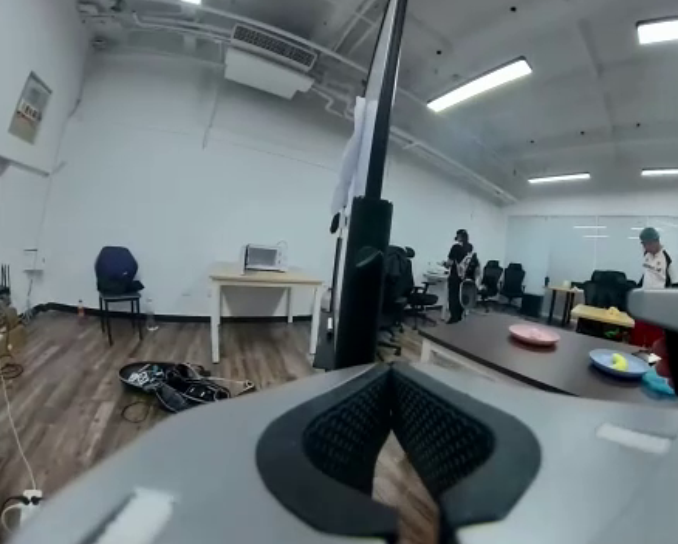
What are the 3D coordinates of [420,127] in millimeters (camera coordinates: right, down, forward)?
(1299, -2464, 3364)

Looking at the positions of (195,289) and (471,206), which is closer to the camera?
(195,289)

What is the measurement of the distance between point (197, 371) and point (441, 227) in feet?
14.147

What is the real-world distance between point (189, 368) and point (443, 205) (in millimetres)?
4501

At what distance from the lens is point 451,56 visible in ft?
6.651

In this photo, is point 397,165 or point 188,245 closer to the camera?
point 188,245

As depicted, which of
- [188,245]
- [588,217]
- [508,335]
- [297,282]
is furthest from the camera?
[588,217]

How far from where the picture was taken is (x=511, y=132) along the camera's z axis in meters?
3.261

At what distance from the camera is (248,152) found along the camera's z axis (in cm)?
269.5

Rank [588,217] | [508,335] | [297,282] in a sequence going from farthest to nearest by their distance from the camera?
[588,217]
[297,282]
[508,335]

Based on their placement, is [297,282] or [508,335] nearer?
[508,335]

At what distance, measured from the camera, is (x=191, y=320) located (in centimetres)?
271.2

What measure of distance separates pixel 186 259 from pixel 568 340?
347.9 centimetres

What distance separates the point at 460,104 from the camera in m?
2.924

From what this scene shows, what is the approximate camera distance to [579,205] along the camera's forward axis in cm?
327.9

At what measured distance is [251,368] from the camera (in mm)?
1985

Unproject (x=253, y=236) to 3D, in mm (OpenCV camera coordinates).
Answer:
(-1074, -427, 2898)

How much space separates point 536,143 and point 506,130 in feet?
2.881

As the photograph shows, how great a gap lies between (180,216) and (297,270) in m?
1.532

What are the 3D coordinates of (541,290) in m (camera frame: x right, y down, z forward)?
(4.568, 0.536, 4.122)

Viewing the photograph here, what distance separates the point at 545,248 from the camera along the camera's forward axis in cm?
405.9

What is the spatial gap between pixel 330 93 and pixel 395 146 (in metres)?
1.513

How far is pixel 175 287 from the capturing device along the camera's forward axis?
259.3 cm
